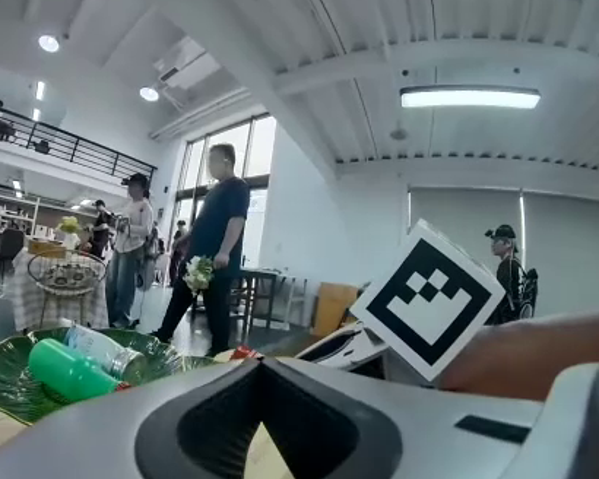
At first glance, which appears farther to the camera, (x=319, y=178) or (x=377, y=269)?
(x=319, y=178)

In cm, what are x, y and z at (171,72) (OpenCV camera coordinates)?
(-241.1, -350.5, 343.5)

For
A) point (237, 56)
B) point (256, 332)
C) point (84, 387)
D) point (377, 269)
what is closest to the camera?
point (84, 387)

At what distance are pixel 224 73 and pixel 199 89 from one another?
2.953 feet

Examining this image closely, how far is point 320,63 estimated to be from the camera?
167.7cm

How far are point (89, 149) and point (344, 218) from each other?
6.036 metres

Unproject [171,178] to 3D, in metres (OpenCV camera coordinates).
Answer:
(-3.391, -1.716, 5.246)

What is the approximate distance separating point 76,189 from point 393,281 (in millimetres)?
6464

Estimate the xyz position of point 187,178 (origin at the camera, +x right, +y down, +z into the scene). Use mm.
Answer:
(-2835, -1629, 5153)

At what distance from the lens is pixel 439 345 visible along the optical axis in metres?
0.103

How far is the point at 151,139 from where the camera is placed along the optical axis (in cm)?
513.6

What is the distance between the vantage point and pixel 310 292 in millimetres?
3441

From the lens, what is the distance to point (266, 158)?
438.6cm

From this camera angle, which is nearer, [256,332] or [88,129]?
[256,332]

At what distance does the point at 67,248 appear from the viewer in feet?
3.404

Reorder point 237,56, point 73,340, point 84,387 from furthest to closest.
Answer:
point 237,56 → point 73,340 → point 84,387

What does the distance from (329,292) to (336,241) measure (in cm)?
78.8

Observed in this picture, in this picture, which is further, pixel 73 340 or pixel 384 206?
pixel 384 206

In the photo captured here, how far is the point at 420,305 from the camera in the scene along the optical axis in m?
0.114

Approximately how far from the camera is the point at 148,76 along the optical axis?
3770 millimetres

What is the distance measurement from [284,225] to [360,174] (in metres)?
1.483

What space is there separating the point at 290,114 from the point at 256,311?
252.6 cm

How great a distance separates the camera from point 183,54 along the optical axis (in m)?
3.358
